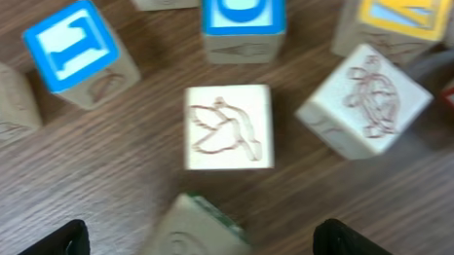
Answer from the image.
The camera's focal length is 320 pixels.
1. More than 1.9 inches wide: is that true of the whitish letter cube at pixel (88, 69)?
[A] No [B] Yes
A
